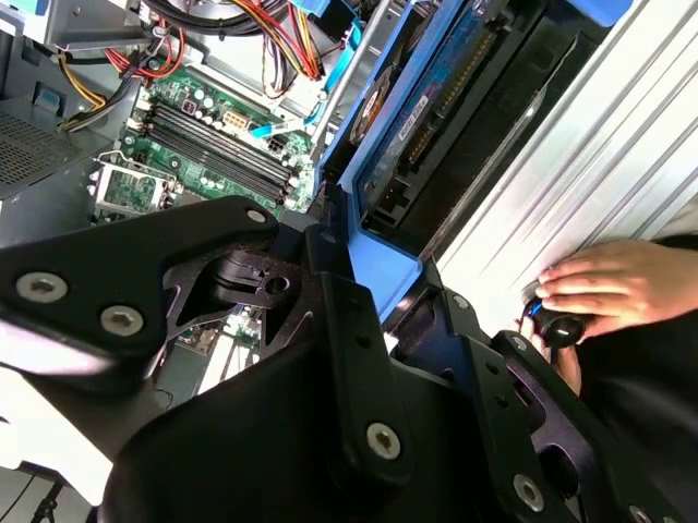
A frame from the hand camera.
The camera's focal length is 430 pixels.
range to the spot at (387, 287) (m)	0.136
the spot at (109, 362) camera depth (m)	0.061
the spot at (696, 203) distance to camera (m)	0.467
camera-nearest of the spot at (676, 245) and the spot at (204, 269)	spot at (204, 269)
